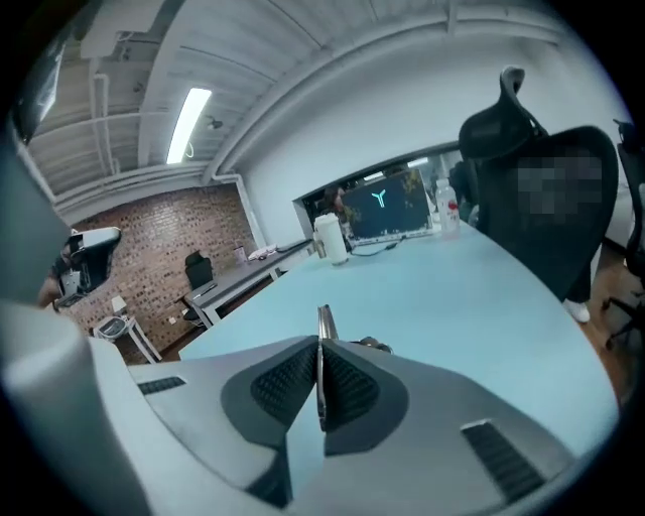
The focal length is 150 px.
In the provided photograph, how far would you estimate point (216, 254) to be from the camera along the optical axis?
2.31 m

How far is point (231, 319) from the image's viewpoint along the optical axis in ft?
1.53

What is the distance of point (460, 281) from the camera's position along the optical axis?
9.87 inches

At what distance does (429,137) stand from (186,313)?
11.536 feet

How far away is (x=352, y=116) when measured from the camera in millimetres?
1440

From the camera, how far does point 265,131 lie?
198.2 centimetres

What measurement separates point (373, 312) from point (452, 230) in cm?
43.4

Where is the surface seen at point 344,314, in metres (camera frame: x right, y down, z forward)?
(0.046, 0.126, 0.315)

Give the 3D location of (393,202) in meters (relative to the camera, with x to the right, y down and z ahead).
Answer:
(0.284, -0.221, 0.562)

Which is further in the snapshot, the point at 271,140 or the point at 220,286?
the point at 271,140

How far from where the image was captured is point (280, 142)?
196.6cm

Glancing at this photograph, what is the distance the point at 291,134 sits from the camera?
1.85 m

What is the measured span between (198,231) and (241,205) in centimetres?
101.0

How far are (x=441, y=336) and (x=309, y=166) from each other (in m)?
2.28

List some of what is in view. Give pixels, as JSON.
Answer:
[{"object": "black swivel chair", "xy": [564, 252]}, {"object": "table", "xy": [473, 291]}]

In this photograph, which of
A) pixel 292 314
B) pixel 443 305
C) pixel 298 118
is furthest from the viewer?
pixel 298 118

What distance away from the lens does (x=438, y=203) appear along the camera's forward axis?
0.41 m

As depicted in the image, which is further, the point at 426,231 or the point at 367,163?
the point at 367,163
